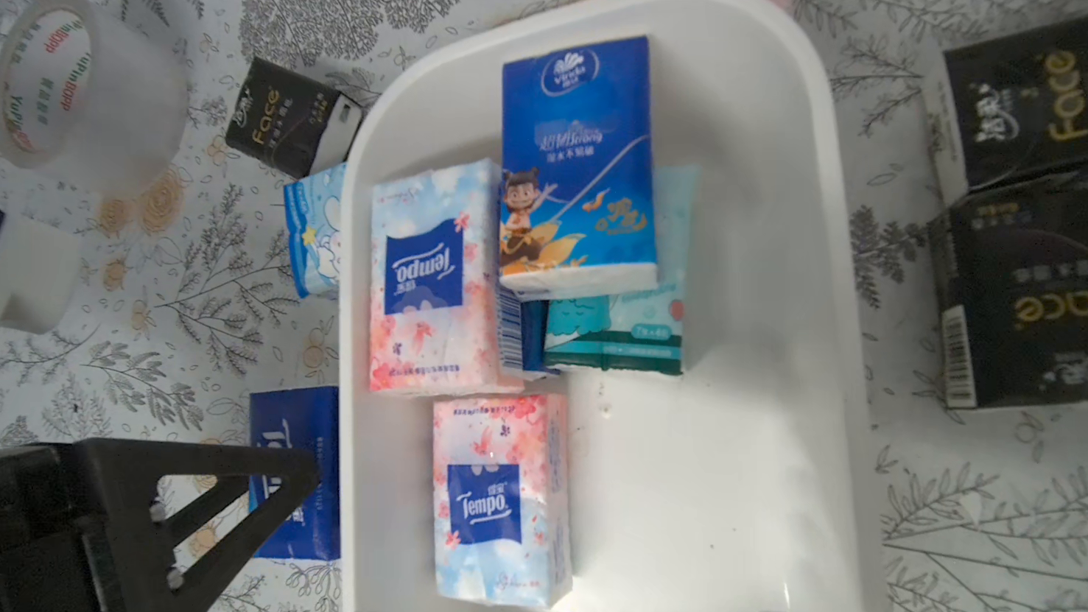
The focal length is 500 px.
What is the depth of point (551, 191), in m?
0.16
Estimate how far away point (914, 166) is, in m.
0.18
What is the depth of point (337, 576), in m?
0.25
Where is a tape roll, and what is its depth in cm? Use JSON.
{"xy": [124, 74], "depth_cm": 27.6}
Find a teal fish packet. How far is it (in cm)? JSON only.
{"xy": [619, 331], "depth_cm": 18.0}
